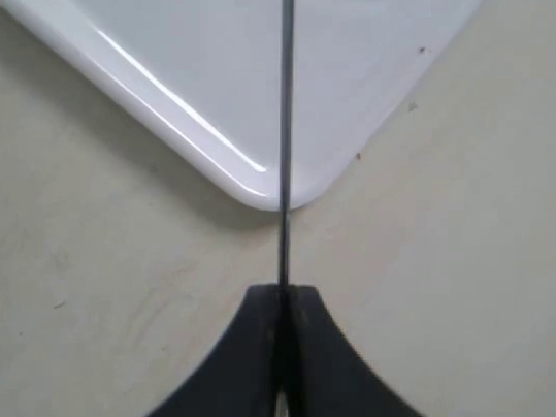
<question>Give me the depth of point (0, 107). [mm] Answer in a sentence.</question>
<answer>In this image, the depth of point (0, 107) is roughly 184 millimetres.</answer>
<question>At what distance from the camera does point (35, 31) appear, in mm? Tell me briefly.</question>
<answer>The camera is separated from point (35, 31) by 177 millimetres.</answer>
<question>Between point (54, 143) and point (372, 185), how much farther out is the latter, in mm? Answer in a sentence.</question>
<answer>The depth offset of point (372, 185) relative to point (54, 143) is 34 millimetres.</answer>
